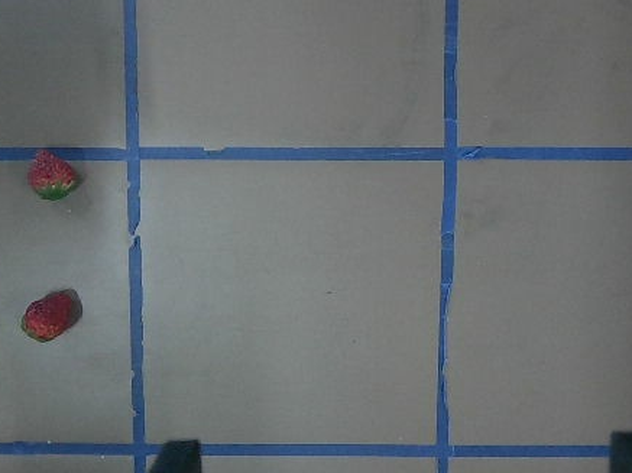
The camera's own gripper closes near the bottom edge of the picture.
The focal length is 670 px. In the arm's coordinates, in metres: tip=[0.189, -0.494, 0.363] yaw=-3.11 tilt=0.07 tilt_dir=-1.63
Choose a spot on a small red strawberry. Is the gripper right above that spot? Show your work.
Small red strawberry: pixel (51, 175)
Spot straight below the gripper: (369, 268)
Error right in the picture ≈ -0.233 m
Error up in the picture ≈ 0.078 m
Picture right, in the arm's axes = (cos(yaw), sin(yaw)) = (cos(-3.11), sin(-3.11)) = (-1.000, -0.032)
Picture up, in the arm's axes = (-sin(yaw), cos(yaw)) = (0.032, -1.000)
Move = error right × picture right + error up × picture up = -0.233 × (-1.000, -0.032) + 0.078 × (0.032, -1.000) = (0.235, -0.071) m
New position = tip + move = (0.189, -0.494) + (0.235, -0.071) = (0.424, -0.565) m
Length of the move = √(0.235² + (-0.071)²) = 0.245 m
Lined up (within 0.02 m)? 0.245 ≥ 0.02, so no
